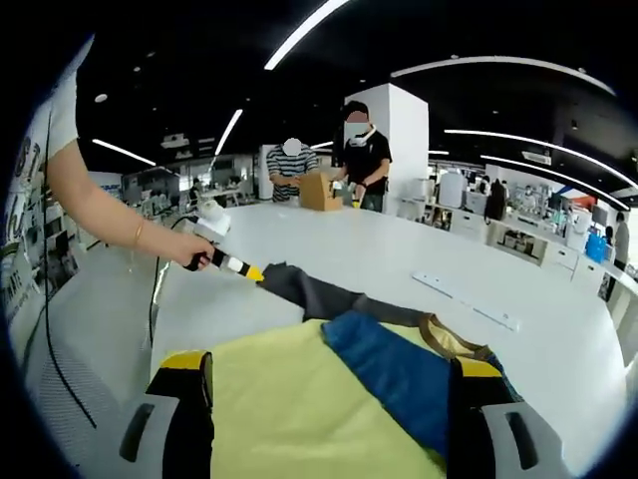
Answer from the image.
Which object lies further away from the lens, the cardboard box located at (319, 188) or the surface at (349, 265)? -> cardboard box located at (319, 188)
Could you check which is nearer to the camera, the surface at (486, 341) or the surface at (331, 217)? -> surface at (486, 341)
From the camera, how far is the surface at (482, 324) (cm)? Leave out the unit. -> 31.2
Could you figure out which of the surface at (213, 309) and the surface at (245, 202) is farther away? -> surface at (245, 202)
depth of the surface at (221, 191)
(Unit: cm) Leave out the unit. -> 470.8
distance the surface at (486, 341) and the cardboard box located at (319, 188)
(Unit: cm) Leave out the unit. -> 119.8
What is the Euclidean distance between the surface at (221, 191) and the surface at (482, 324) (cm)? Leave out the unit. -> 563.8
